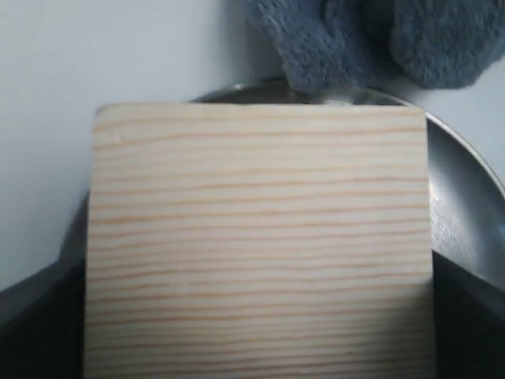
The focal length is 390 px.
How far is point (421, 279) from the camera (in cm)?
8.2
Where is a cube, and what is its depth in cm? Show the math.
Location: (260, 245)
Edges: (87, 241), (429, 241)
Size in the image = 429 - 87 = 342 px
Actual size ≈ 7.0 cm
Depth = focal length × actual size / size in the image = 390 × 7.0 / 342 = 8.0 cm
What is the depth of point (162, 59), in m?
0.235
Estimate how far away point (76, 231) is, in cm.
22.1
